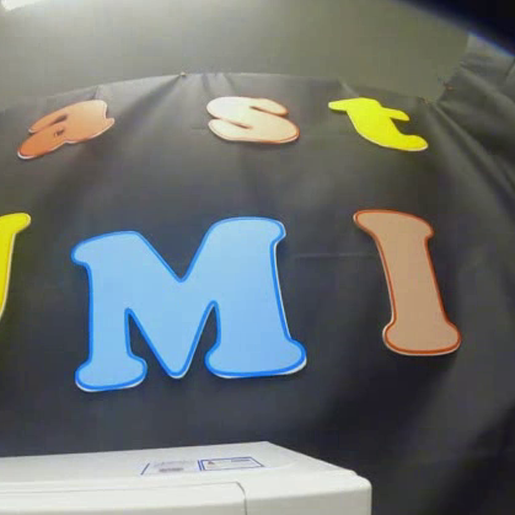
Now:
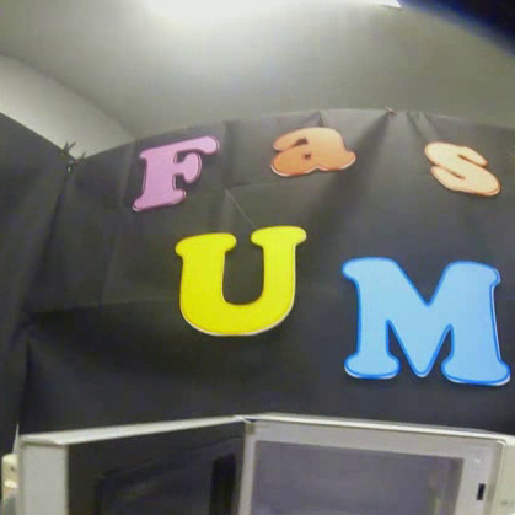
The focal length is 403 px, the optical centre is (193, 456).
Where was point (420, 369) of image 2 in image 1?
[176, 368]
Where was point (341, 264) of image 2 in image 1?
[71, 249]
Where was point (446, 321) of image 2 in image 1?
[208, 298]
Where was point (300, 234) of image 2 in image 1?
[23, 220]
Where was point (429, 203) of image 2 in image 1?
[199, 160]
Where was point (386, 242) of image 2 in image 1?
[133, 212]
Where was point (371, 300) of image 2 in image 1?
[107, 287]
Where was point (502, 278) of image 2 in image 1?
[288, 232]
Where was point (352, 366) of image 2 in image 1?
[84, 379]
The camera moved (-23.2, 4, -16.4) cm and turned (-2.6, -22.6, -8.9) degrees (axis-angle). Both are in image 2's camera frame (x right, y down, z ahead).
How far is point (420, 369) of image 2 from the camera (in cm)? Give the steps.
Same point in image 1: (176, 368)
Lens distortion: too large to triangulate
Depth ≈ 66.4 cm
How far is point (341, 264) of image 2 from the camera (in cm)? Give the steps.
Same point in image 1: (71, 249)
Lens distortion: too large to triangulate
Depth ≈ 71.8 cm
